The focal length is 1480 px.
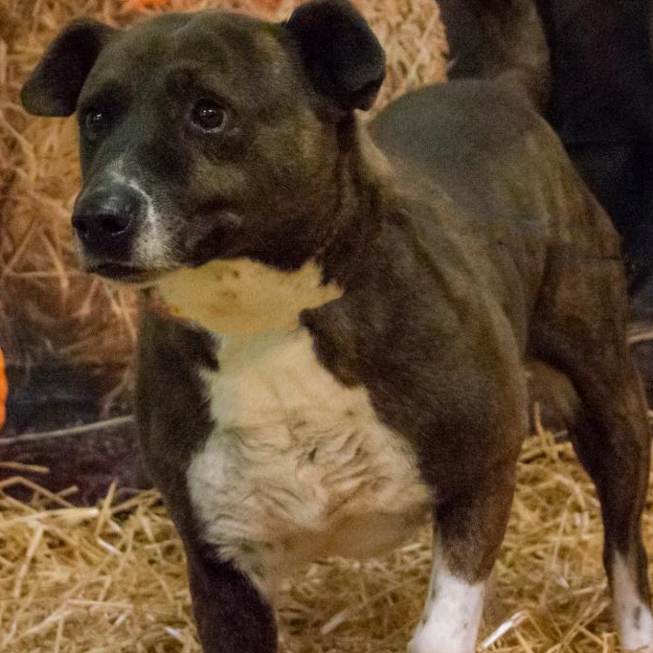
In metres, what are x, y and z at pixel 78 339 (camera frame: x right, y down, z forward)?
(-0.69, 0.04, 4.12)

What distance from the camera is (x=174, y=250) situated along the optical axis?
7.02 ft

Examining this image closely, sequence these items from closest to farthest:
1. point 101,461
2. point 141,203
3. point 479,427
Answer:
point 141,203 → point 479,427 → point 101,461

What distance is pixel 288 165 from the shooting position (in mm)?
2290

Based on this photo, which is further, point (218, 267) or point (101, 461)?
point (101, 461)

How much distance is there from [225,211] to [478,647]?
49.2 inches

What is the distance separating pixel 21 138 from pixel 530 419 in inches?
64.9

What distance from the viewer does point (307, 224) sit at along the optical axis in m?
2.34

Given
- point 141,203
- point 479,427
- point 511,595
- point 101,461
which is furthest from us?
point 101,461

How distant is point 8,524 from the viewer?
399cm

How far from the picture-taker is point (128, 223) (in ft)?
6.81

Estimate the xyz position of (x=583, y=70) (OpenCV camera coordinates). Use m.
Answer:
(0.65, -0.65, 3.77)

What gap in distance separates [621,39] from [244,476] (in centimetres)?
185

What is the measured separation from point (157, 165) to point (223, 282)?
0.27 m

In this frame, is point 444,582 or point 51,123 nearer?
point 444,582

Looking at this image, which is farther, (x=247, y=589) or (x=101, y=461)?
(x=101, y=461)

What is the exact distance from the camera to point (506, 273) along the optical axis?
2.87 m

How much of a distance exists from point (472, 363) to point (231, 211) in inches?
21.8

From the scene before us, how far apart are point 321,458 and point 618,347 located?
1049 mm

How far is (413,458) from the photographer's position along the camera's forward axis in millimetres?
2474

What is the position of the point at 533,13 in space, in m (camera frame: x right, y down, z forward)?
(0.48, -0.72, 3.42)

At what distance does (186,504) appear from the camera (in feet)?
8.22

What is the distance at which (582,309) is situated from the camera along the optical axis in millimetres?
3164
